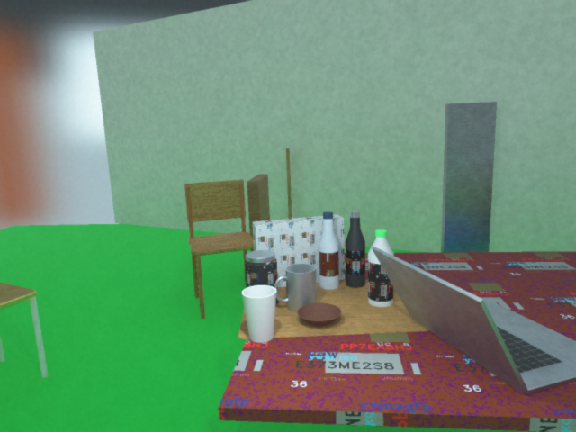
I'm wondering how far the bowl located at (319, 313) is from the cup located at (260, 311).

21.4 centimeters.

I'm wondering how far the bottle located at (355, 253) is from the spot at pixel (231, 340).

149.5 centimeters.

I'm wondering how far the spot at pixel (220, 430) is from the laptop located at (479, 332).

136.4 centimeters.

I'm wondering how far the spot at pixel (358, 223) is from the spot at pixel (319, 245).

13.5 centimeters.

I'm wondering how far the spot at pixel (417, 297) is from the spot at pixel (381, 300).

21.9 centimeters.

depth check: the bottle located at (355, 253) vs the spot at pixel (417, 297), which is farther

The bottle located at (355, 253).

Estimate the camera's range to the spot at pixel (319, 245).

132.7 centimeters.

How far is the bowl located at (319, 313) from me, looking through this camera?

114.5 centimeters.

